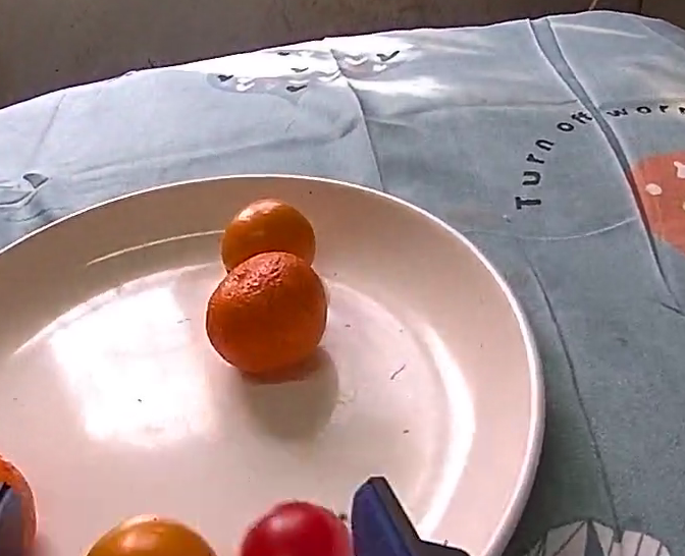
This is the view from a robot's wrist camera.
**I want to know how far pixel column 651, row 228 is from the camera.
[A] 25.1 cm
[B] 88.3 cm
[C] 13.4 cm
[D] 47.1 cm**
A

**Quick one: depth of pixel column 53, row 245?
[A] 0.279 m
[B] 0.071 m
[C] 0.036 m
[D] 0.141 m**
A

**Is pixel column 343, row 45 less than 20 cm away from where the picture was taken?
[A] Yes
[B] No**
B

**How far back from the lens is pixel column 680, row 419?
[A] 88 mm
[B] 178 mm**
B

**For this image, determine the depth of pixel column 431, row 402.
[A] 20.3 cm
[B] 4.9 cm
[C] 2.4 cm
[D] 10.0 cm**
A

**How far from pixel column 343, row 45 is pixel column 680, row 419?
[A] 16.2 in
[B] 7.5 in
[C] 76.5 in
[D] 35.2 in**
A

